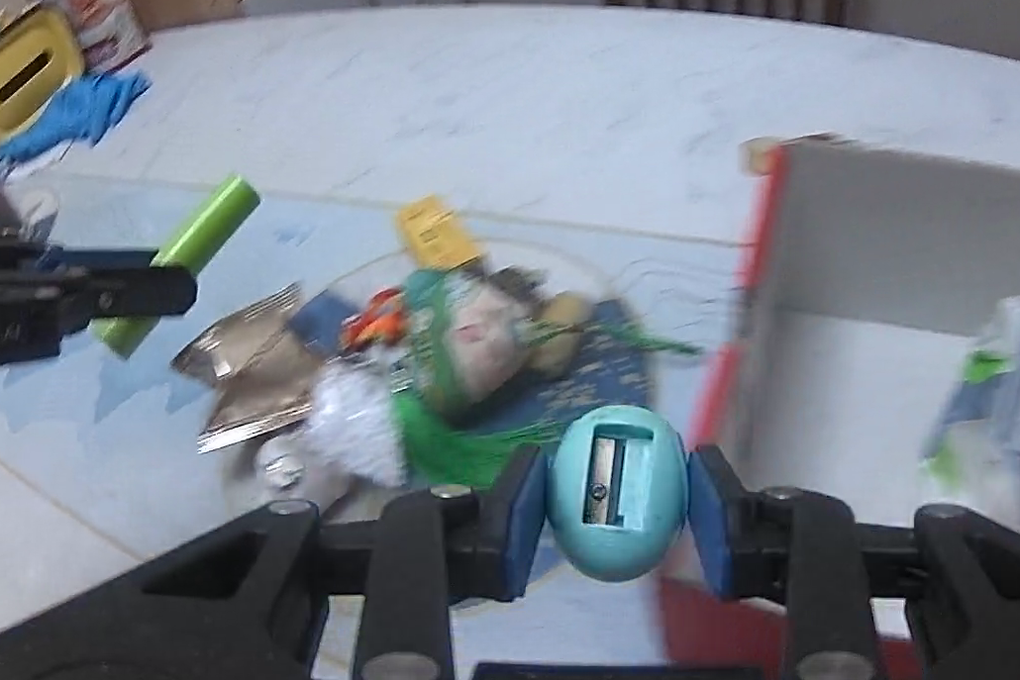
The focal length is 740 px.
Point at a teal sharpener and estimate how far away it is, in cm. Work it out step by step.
Location: (617, 472)
Endpoints: (617, 406), (617, 581)
Apparent size = 581 - 406 = 175 px
Real size: about 3.3 cm
Depth = focal length * real size / apparent size = 740 * 3.3 / 175 = 14.0 cm
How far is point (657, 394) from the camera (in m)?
0.373
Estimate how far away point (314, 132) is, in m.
0.593
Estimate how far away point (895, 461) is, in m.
0.327
